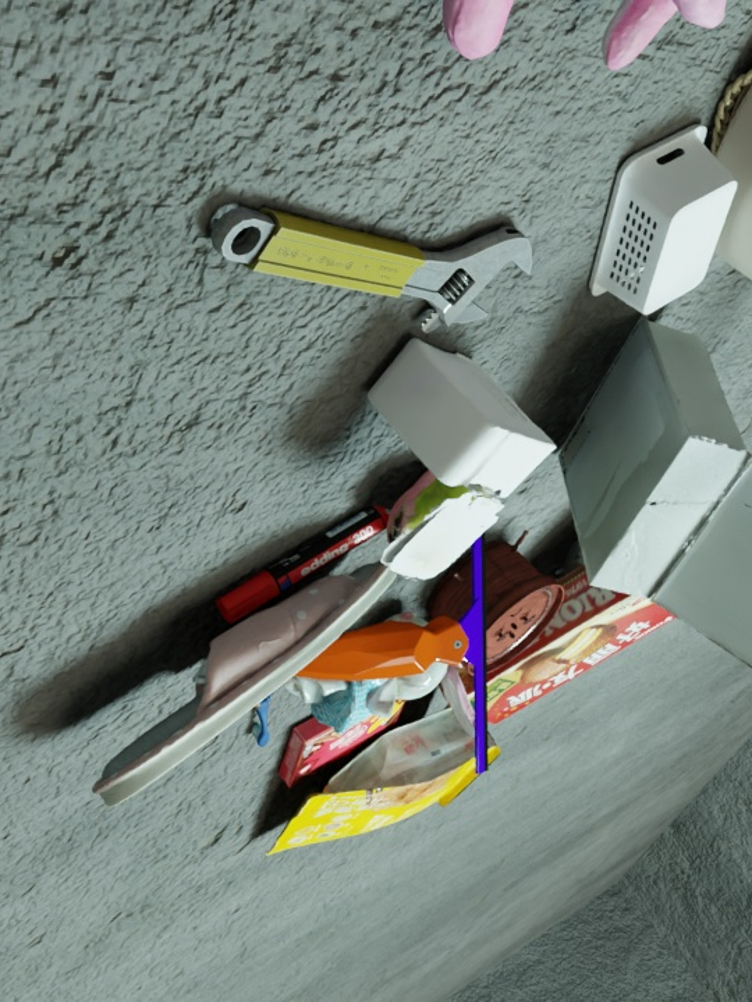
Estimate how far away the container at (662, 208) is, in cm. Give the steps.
Edge pixels: (702, 124), (636, 311)
True span ≈ 14.1 cm
Span in the image = sqrt((702 - 636)^2 + (311 - 124)^2) = 198 px
Focal length ≈ 1280 px
Depth = focal length * true span / span in the image = 1280 * 14.1 / 198 = 91.2 cm
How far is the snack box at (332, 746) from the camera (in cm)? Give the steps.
Edge pixels: (278, 776), (402, 705)
True span ≈ 14.0 cm
Span in the image = sqrt((402 - 278)^2 + (776 - 705)^2) = 143 px
Depth = focal length * true span / span in the image = 1280 * 14.0 / 143 = 125.3 cm
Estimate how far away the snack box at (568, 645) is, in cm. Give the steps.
Edge pixels: (489, 719), (667, 612)
True span ≈ 21.3 cm
Span in the image = sqrt((667 - 489)^2 + (719 - 612)^2) = 208 px
Depth = focal length * true span / span in the image = 1280 * 21.3 / 208 = 131.1 cm
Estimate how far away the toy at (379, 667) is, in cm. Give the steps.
Edge pixels: (311, 714), (461, 625)
True span ≈ 15.4 cm
Span in the image = sqrt((461 - 311)^2 + (714 - 625)^2) = 174 px
Depth = focal length * true span / span in the image = 1280 * 15.4 / 174 = 113.3 cm
